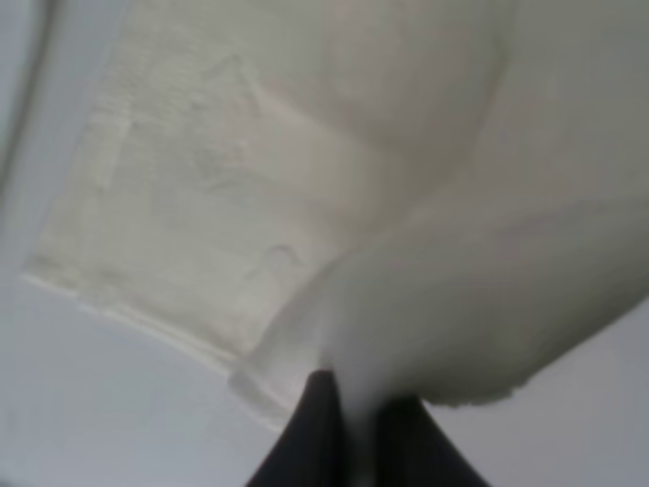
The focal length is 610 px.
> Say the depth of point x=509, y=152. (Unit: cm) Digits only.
22
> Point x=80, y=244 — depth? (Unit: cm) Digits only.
23
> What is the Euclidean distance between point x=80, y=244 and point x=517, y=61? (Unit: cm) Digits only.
17
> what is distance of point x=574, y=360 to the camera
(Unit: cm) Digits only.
22
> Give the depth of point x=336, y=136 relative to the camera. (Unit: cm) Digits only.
22
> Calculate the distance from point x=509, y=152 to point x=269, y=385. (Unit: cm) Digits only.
12
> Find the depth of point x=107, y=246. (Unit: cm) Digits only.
23
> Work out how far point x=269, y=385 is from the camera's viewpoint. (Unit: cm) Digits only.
23
